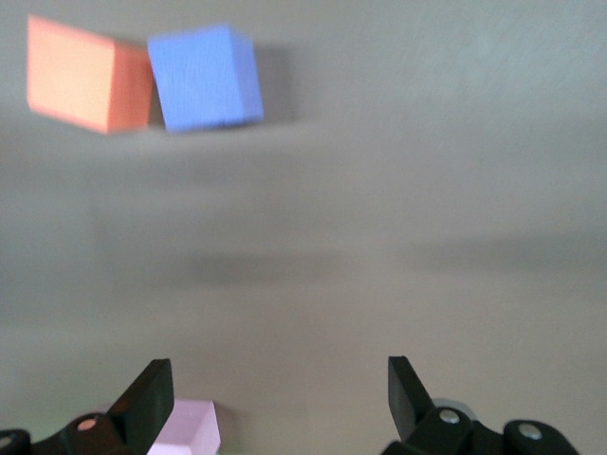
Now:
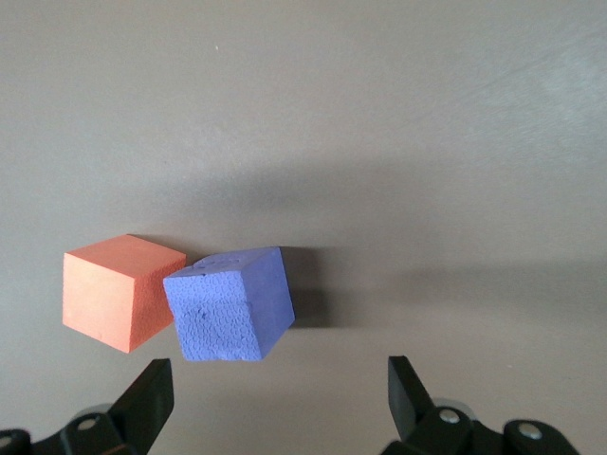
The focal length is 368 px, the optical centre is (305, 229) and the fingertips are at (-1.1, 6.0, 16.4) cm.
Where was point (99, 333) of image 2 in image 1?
[71, 110]
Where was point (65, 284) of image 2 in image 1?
[30, 55]
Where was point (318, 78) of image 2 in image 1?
out of view
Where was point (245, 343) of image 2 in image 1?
[229, 101]
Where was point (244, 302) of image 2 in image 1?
[231, 62]
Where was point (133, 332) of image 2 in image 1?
[111, 110]
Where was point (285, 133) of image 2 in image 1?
out of view
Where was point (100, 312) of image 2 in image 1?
[72, 86]
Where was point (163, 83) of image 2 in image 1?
out of view
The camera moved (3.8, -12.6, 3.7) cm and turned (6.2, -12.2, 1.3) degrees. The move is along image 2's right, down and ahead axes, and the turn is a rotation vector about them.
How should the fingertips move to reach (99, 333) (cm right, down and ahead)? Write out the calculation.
Match in image 1: (71, 110)
Lens distortion: small
Corrected for the turn = (71, 110) rotated by (-6.2, 12.2, -1.3) degrees = (172, 166)
Disparity in y = 166 - 333 = -167 px
Pixels from centre = 166 - 229 = -63 px
Depth = (focal length × move down - pixels from centre × move ahead) / disparity = (368 × (-12.6) - (-63) × 3.7) / (-167) = (-4636.8 - (-233.1)) / (-167) = -4403.7 / (-167) = 26.4 cm
Right of the camera ≈ -15.0 cm
Down from the camera ≈ 7.6 cm
Offset = (right, down, depth) - fingertips = (-15.0, 7.6, 26.4) - (-1.1, 6.0, 16.4) = (-13.9, 1.6, 10.0) cm
Between the fingers? no
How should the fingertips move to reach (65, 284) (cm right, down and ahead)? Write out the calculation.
Match in image 1: (30, 55)
Lens distortion: small
Corrected for the turn = (30, 55) rotated by (-6.2, 12.2, -1.3) degrees = (142, 123)
Disparity in y = 123 - 284 = -161 px
Pixels from centre = 123 - 229 = -106 px
Depth = (focal length × move down - pixels from centre × move ahead) / disparity = (368 × (-12.6) - (-106) × 3.7) / (-161) = (-4636.8 - (-392.2)) / (-161) = -4244.6 / (-161) = 26.4 cm
Right of the camera ≈ -17.4 cm
Down from the camera ≈ 4.1 cm
Offset = (right, down, depth) - fingertips = (-17.4, 4.1, 26.4) - (-1.1, 6.0, 16.4) = (-16.3, -1.9, 10.0) cm
Between the fingers? no
